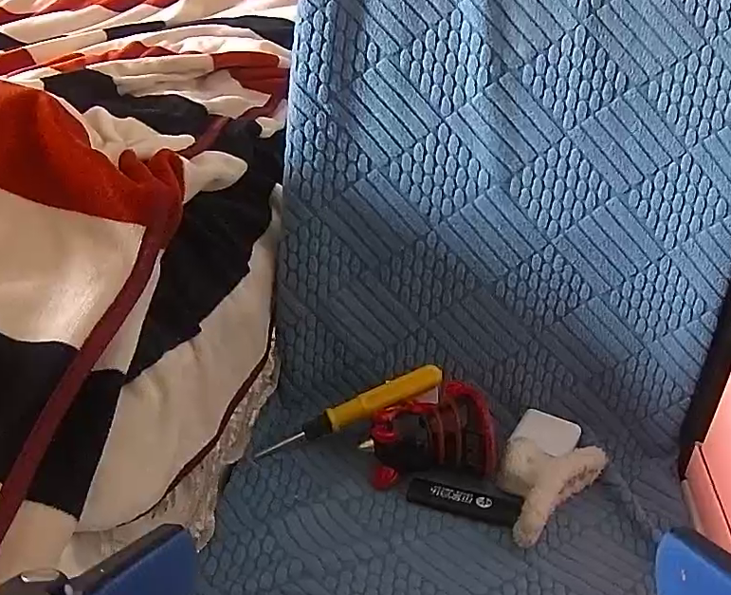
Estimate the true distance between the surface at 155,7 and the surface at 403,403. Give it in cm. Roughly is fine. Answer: Roughly 83 cm.
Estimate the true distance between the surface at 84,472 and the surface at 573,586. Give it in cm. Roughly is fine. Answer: Roughly 32 cm.
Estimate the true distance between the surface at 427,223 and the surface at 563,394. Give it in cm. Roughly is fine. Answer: Roughly 18 cm.
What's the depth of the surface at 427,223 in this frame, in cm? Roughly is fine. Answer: Roughly 53 cm.
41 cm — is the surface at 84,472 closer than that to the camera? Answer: Yes.
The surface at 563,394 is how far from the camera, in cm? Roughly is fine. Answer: Roughly 57 cm.
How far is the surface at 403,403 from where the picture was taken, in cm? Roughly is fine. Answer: Roughly 54 cm.
